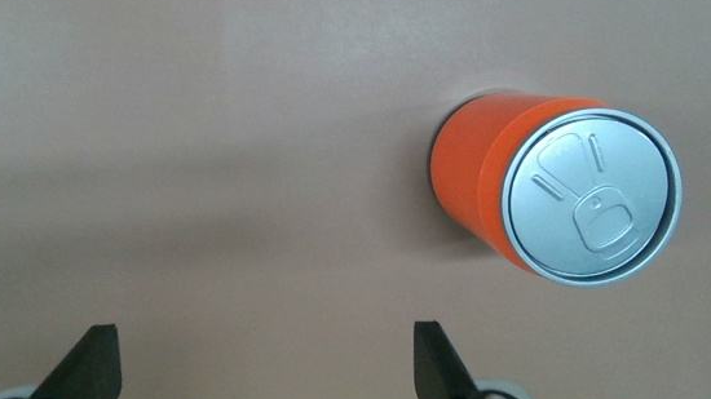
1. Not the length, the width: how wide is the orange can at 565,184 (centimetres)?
16.9 cm
